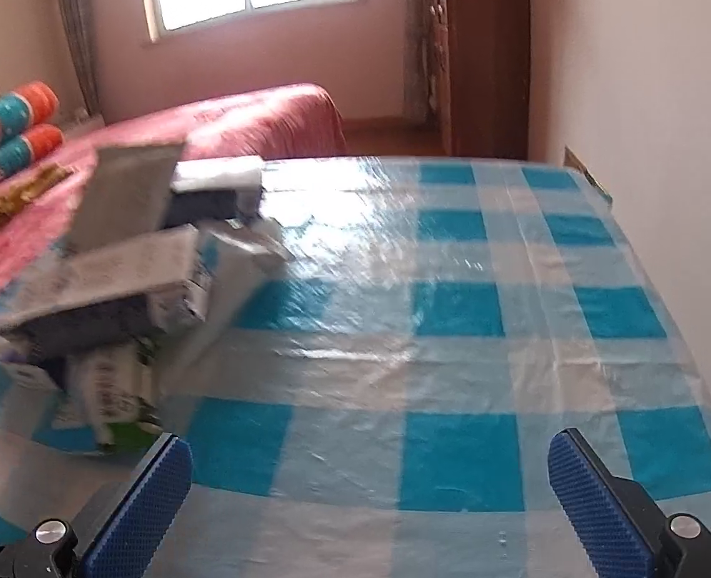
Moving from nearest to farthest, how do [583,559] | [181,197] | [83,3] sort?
[583,559]
[181,197]
[83,3]

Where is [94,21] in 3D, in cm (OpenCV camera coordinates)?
(-188.7, -194.2, 232.1)

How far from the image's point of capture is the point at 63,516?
0.548 feet

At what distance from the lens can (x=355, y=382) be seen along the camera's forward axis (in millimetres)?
232

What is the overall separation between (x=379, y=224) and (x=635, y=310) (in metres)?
0.22

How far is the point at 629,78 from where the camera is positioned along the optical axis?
66.9 centimetres

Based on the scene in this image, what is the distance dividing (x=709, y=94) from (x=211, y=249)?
0.66m

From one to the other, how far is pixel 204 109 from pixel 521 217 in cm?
164.5

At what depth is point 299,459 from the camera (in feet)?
0.64

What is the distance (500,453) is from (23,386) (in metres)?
0.31

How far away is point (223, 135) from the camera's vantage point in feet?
3.55

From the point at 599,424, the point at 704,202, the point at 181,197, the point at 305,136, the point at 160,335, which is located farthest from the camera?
the point at 305,136

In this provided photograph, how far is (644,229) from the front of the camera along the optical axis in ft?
2.28

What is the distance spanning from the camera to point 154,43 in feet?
8.04

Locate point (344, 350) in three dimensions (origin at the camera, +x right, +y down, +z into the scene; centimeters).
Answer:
(-0.6, 3.6, 25.3)

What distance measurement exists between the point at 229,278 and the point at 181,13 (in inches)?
121.94

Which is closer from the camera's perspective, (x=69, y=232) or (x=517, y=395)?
(x=517, y=395)

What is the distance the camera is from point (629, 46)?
642 mm

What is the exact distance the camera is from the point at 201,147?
1000 mm

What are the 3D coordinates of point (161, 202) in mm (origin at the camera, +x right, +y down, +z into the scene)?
(-137, -62, 286)

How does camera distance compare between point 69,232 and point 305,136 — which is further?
point 305,136

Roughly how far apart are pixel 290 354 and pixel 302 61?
2.70 metres

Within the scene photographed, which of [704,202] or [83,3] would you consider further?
[83,3]
